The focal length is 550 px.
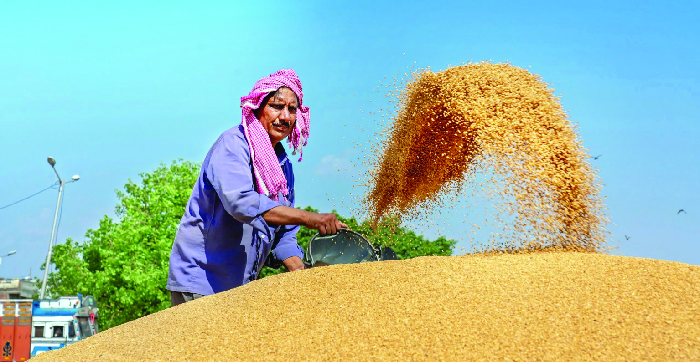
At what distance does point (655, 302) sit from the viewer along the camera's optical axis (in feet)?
8.86

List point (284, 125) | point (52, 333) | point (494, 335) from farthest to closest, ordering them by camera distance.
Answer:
point (52, 333), point (284, 125), point (494, 335)

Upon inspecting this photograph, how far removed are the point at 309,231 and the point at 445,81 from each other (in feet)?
25.9

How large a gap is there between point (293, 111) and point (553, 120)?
205 cm

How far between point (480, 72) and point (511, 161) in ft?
2.95

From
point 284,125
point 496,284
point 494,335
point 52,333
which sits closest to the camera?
point 494,335

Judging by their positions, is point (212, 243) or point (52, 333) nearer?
point (212, 243)

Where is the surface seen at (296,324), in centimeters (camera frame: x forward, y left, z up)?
(260, 25, -68)

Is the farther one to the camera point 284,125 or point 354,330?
point 284,125

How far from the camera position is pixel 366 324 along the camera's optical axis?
2.51 meters

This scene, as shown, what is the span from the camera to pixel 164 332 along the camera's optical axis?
2812 mm

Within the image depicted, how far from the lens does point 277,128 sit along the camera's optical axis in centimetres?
343

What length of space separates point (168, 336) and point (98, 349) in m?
0.46

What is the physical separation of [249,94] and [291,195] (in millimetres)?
749

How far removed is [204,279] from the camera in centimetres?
327

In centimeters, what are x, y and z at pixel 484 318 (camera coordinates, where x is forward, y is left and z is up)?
(249, -60, -62)

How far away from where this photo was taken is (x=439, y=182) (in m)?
4.56

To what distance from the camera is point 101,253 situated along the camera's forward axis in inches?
666

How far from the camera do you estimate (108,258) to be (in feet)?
54.4

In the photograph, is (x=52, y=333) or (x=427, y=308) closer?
(x=427, y=308)

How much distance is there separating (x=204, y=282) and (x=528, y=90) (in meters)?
2.88

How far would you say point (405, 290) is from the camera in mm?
2805

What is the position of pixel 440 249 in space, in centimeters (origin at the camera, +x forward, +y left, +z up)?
(1205, -197, -149)
